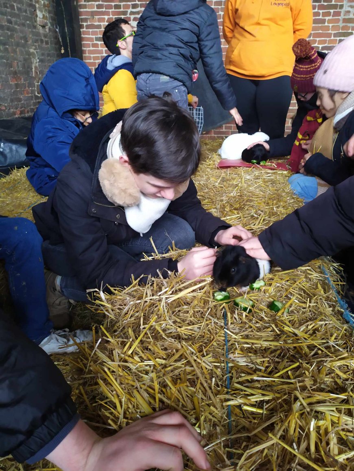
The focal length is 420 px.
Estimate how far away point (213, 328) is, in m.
1.136
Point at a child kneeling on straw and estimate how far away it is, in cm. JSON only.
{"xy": [129, 203], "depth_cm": 127.7}
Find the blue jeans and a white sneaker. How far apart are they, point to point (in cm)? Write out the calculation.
Blue jeans: pixel (121, 250), depth ≈ 150.6 cm
White sneaker: pixel (64, 340), depth ≈ 138.0 cm
Offset across the image ≈ 34.0 cm
Depth offset = 150.6 - 138.0 = 12.6 cm
Distance = √(offset across the image² + depth offset²) = √(34.0² + 12.6²) = 36.3 cm
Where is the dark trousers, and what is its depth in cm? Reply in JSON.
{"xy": [263, 104], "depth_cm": 277.7}
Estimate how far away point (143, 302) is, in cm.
121.3
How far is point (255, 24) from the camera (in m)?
2.662
